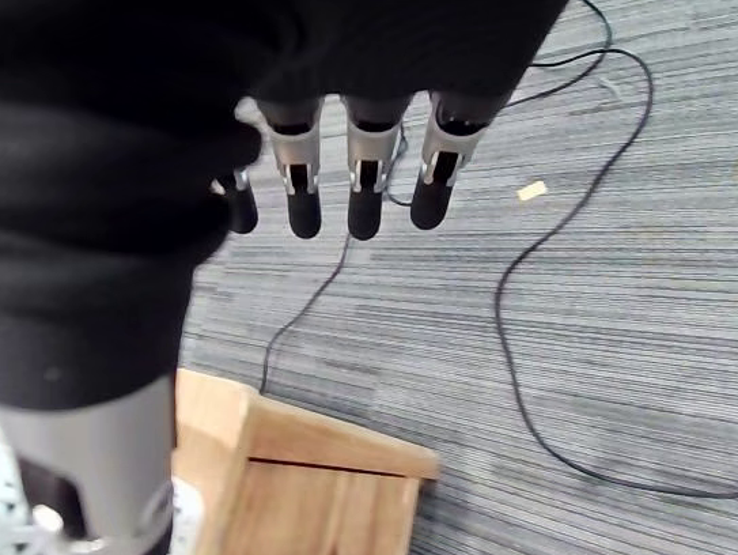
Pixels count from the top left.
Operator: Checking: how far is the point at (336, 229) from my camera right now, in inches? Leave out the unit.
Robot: 33
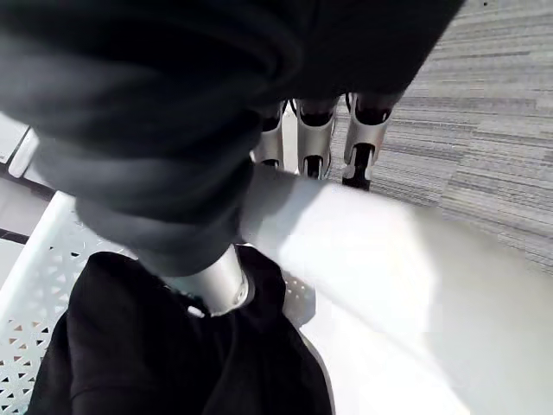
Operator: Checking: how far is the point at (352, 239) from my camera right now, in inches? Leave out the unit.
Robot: 3
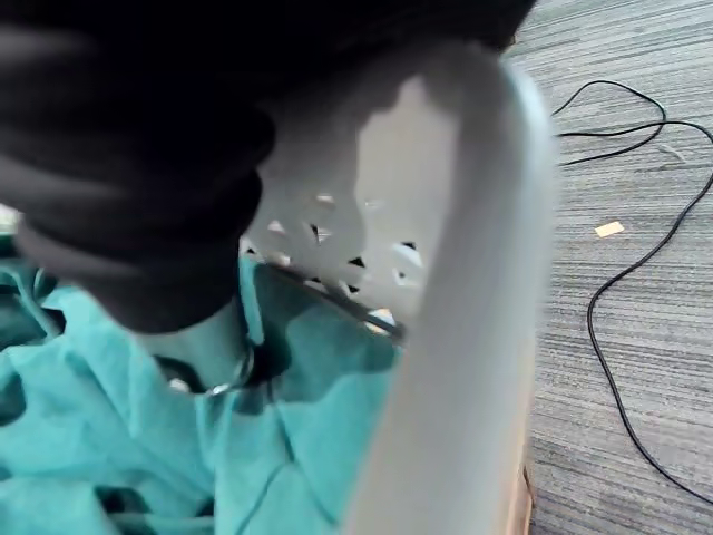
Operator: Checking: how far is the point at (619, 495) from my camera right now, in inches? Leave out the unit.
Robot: 16
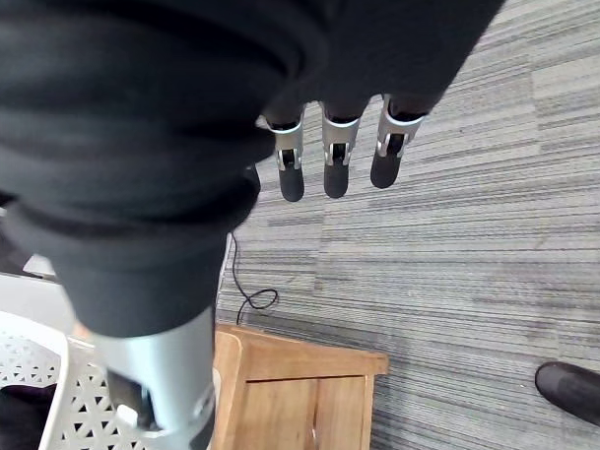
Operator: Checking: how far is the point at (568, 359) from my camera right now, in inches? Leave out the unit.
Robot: 21
